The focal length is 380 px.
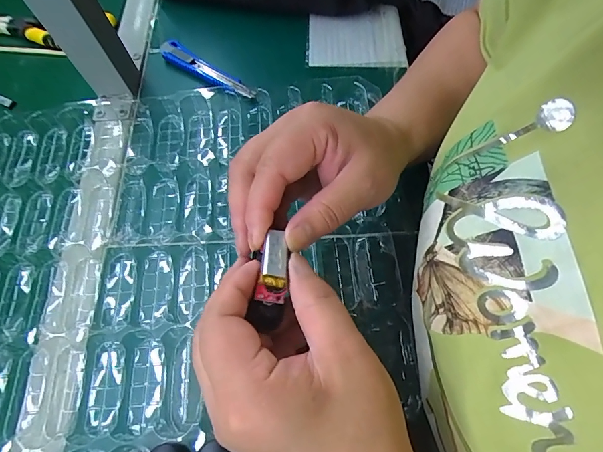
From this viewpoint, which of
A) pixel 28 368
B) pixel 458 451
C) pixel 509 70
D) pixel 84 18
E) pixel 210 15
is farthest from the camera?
pixel 210 15

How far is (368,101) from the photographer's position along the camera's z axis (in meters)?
0.39

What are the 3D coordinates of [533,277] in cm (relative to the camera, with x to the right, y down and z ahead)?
(11.3, 2.5, 18.5)

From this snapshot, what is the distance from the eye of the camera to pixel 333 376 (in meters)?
0.16

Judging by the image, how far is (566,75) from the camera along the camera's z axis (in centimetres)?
17.5

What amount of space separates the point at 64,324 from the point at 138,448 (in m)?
0.12

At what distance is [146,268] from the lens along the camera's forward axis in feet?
1.10

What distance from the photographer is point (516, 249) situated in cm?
19.3

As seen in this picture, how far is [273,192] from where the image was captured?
208mm

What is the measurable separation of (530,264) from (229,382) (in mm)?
153

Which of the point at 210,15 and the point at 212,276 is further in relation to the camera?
the point at 210,15

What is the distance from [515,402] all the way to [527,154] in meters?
0.12

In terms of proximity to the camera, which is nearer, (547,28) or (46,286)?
(547,28)

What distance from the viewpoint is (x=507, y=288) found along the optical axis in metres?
0.19

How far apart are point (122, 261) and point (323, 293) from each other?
226 mm

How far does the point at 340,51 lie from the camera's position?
42.6 cm

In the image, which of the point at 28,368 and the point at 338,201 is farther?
the point at 28,368

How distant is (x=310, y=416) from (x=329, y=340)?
0.112 ft

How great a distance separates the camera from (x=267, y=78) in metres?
0.51

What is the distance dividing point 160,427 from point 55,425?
7.9 cm

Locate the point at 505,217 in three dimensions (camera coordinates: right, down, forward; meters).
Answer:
(0.106, -0.004, 0.197)

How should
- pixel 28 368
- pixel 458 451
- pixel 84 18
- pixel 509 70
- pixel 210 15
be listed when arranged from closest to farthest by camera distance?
pixel 458 451 < pixel 509 70 < pixel 28 368 < pixel 84 18 < pixel 210 15

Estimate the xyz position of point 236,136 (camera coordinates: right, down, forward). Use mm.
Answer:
(-67, -92, 387)
